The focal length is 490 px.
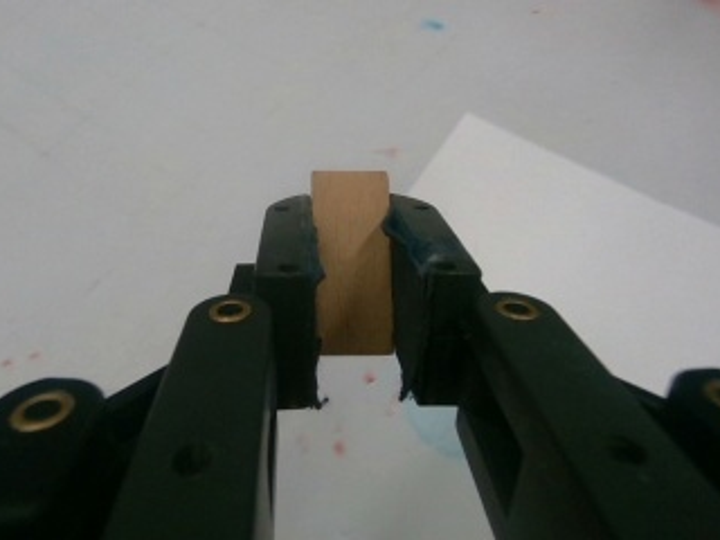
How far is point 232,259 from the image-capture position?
0.221m

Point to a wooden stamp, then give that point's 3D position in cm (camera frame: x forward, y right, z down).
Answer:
[352,257], at (10.6, -0.2, -0.3)

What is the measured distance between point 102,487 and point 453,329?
0.192 feet

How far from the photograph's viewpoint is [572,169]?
0.243m

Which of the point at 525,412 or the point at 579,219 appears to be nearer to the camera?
the point at 525,412

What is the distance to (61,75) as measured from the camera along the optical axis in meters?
0.271

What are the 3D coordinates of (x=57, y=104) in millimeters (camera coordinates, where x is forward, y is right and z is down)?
(262, -171, -94)

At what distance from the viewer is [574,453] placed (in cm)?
5.5

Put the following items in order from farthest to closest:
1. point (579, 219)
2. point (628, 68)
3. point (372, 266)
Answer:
point (628, 68)
point (579, 219)
point (372, 266)

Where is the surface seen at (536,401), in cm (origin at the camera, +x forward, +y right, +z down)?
(6.2, 2.2, 1.6)

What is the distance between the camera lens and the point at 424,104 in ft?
0.856

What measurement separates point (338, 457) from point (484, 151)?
160mm

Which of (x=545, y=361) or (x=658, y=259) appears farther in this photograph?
(x=658, y=259)

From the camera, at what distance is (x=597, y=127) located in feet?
0.831

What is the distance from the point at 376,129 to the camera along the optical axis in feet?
0.833

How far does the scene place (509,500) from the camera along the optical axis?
0.231 feet

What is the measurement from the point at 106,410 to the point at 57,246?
7.80 inches

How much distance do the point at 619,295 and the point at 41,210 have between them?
27.2 centimetres
